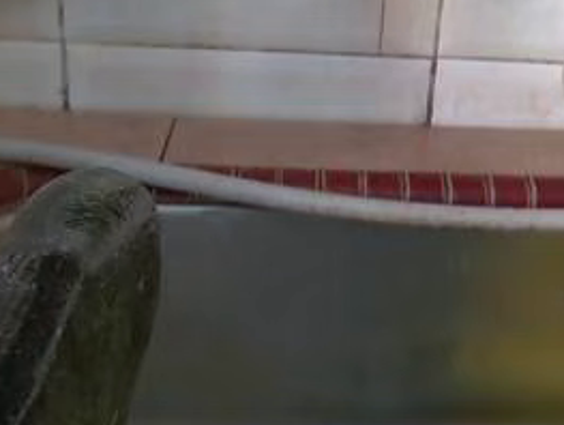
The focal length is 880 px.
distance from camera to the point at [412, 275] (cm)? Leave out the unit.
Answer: 39.1
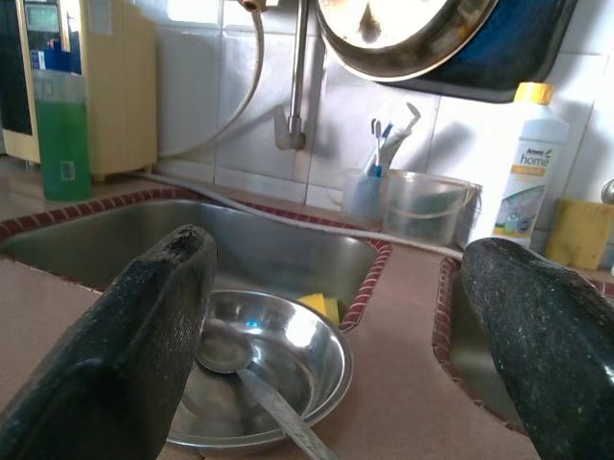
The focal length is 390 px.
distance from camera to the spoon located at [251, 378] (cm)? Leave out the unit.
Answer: 24.4
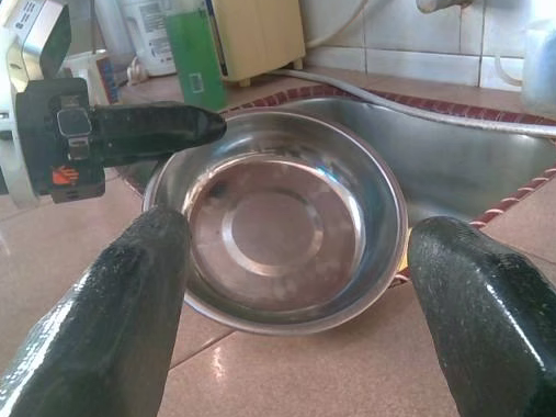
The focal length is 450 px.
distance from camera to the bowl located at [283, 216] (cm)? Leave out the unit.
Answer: 26.6
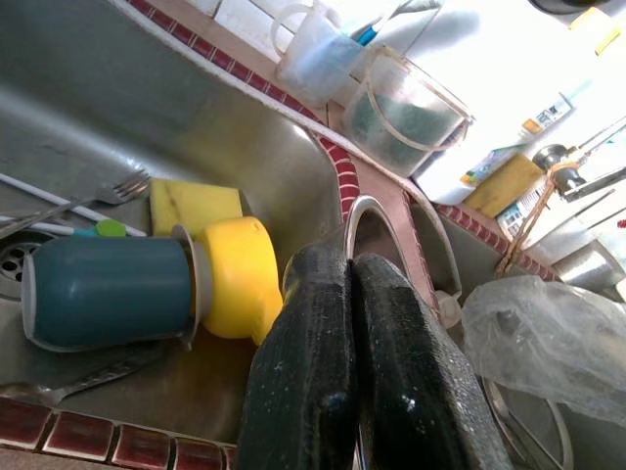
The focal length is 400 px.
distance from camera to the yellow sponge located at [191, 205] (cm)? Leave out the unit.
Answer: 39.8
